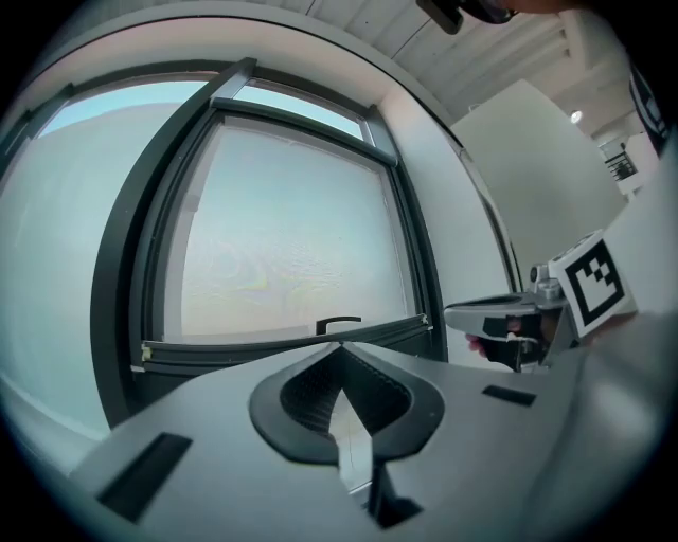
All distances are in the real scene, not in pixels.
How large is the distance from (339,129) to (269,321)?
0.74m

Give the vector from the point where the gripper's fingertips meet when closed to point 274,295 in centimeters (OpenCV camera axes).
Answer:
(-17.1, 1.5, 27.5)

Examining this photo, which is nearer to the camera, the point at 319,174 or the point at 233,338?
the point at 233,338

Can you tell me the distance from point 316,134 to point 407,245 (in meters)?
0.57

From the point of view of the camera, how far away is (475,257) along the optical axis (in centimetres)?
45.0

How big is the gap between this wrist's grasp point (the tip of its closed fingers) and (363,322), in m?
0.40

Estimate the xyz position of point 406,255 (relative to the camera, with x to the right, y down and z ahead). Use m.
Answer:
(0.269, -0.054, 0.615)

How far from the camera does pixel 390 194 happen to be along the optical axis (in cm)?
69.7

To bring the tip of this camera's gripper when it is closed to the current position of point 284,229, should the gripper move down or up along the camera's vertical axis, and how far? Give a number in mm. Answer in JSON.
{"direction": "up", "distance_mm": 169}

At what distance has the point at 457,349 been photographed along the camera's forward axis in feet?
1.56

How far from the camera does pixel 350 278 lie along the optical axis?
508 mm

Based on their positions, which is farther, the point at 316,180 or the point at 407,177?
the point at 407,177

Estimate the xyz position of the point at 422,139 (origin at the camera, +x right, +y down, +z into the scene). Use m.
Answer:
(0.405, -0.639, 0.604)

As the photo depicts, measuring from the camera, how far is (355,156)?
24.97 inches

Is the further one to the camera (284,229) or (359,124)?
(359,124)

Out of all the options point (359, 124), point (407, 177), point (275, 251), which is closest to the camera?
point (275, 251)

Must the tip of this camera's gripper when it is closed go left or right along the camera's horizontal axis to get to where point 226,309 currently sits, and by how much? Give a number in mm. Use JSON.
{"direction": "left", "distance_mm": 271}

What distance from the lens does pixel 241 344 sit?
27.7 cm

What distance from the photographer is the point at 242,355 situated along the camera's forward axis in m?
0.27

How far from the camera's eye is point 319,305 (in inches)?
17.14

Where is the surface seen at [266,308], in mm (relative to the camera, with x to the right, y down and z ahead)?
(-179, 97, 367)

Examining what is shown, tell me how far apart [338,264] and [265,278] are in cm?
22.3

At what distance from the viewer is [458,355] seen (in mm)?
467

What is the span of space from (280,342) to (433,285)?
54.9 cm

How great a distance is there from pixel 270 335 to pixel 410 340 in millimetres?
431

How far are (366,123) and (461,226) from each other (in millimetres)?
1047

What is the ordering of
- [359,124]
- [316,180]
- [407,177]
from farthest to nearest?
1. [359,124]
2. [407,177]
3. [316,180]
